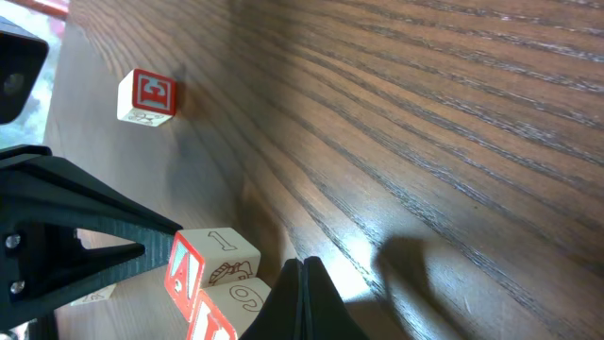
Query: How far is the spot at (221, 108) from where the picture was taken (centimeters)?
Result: roughly 18.3 cm
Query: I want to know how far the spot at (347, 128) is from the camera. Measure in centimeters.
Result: roughly 11.8 cm
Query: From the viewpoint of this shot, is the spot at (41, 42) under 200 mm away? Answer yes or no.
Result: yes
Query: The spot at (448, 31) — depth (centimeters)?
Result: roughly 9.5 cm
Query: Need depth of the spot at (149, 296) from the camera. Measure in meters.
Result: roughly 0.230 m
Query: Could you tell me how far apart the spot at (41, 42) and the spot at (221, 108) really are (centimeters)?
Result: roughly 8.6 cm
